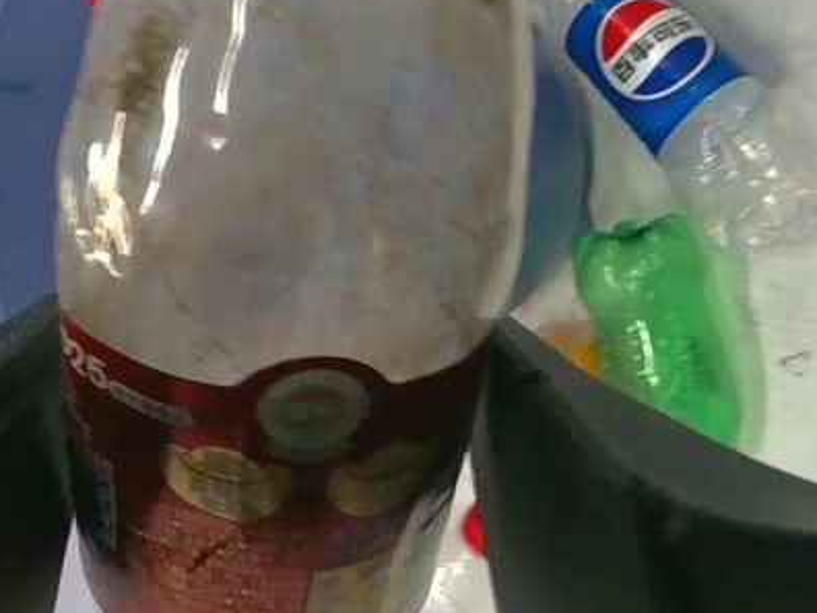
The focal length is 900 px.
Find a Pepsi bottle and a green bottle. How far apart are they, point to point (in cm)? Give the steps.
Pepsi bottle: pixel (760, 182), depth ≈ 39.3 cm
Green bottle: pixel (663, 285), depth ≈ 41.5 cm
Gap in the image plane ≈ 5.8 cm
Depth gap = 41.5 - 39.3 = 2.2 cm
Straight-line distance = sqrt(gap in the image plane^2 + depth gap^2) = sqrt(5.8^2 + 2.2^2) = 6.2 cm
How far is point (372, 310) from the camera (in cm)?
8.7
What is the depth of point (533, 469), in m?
0.100
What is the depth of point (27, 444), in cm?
11.5
